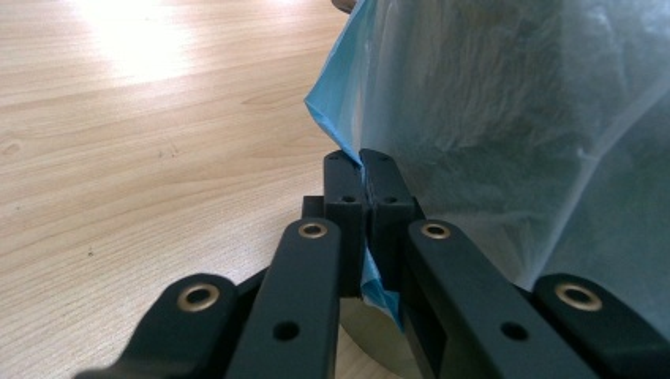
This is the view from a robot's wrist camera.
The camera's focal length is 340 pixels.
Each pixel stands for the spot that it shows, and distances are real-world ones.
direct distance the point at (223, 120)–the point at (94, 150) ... 9.1 cm.
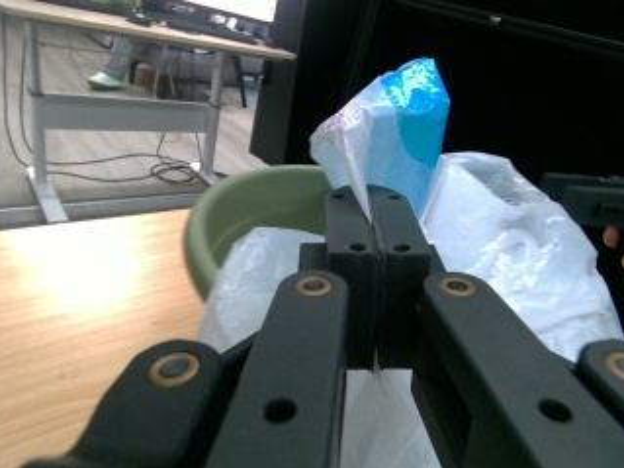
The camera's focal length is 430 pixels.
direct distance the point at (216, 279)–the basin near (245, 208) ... 11.0 cm.
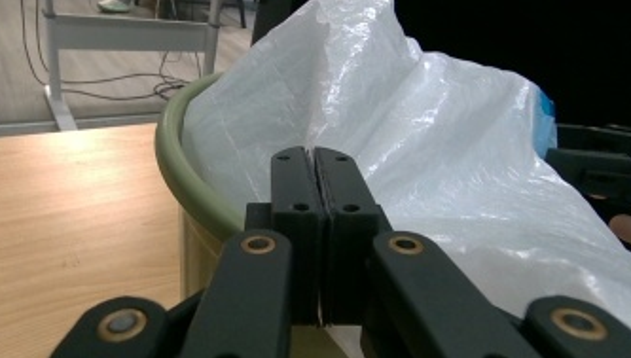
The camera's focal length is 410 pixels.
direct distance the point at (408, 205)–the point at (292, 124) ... 5.5 cm.
